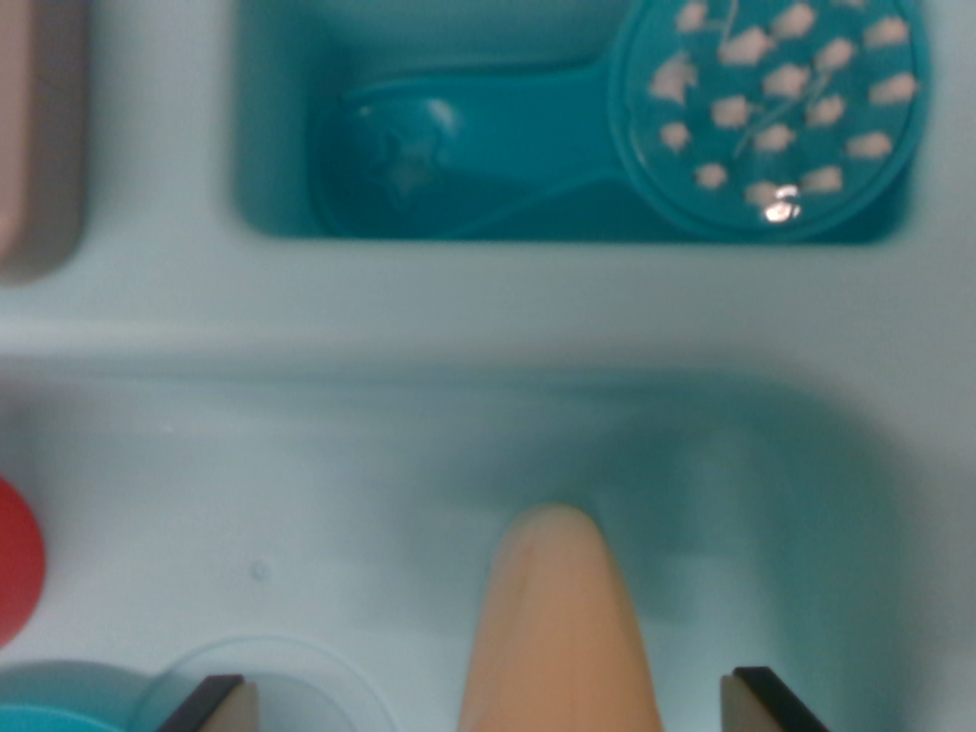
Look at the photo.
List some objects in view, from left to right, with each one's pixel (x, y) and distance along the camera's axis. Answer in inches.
- red ball: [22, 551], 7.1 in
- beige plastic object: [43, 43], 4.4 in
- beige plastic object: [558, 647], 4.6 in
- teal plastic strainer: [731, 119], 4.6 in

